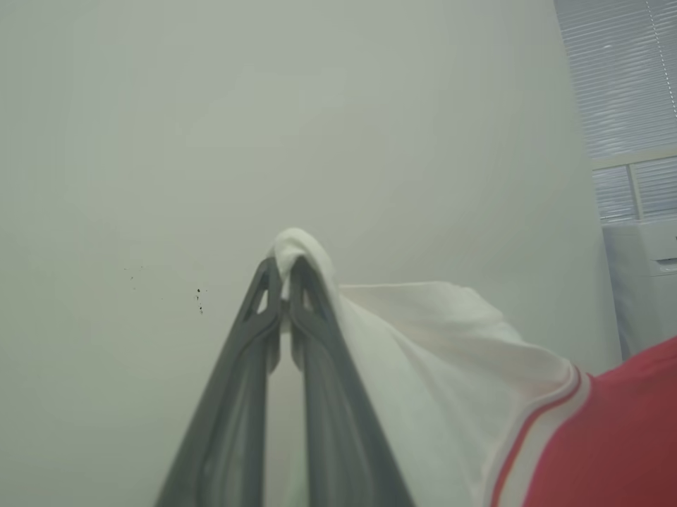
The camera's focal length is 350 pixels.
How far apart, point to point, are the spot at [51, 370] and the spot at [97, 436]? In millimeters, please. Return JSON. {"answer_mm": 99}
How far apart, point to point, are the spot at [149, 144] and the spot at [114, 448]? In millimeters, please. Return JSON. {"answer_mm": 415}
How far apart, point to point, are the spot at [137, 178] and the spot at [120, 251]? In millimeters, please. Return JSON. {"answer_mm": 109}
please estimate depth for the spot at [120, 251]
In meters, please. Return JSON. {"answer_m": 0.438}
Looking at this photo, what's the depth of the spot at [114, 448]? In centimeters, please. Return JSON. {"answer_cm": 40.4}
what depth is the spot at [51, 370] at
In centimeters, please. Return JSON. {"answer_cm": 38.2}
